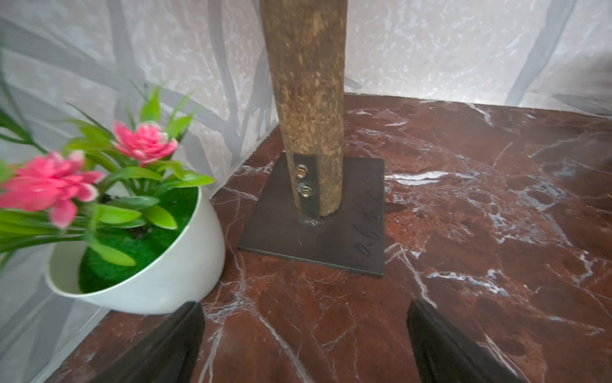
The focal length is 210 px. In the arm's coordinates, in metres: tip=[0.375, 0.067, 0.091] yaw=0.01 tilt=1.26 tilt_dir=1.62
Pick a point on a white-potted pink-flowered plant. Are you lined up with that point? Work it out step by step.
White-potted pink-flowered plant: at (134, 201)
Going straight down, the gripper lands at: (318, 353)
Gap right in the image ≈ -0.083 m
Gap up in the image ≈ 0.042 m
Image right, in the arm's axes = (cos(yaw), sin(yaw)) = (cos(0.01), sin(0.01)) = (1.000, 0.010)
Image up, in the arm's axes = (-sin(yaw), cos(yaw)) = (-0.010, 1.000)
Move = gap right · image right + gap up · image up = -0.083 · (1.000, 0.010) + 0.042 · (-0.010, 1.000) = (-0.083, 0.041) m
Target = tip + move = (0.375, 0.067) + (-0.083, 0.041) = (0.292, 0.108) m
Length of the move = √((-0.083)² + 0.041²) = 0.093 m
Lined up (within 0.02 m)? 0.093 ≥ 0.02, so no
